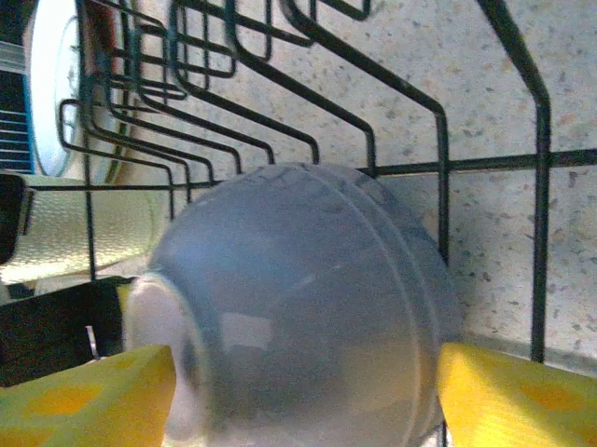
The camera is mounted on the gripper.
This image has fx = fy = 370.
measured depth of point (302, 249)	8.6 centimeters
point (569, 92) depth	10.7 centimeters
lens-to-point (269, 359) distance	8.1 centimeters
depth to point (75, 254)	25.9 centimeters
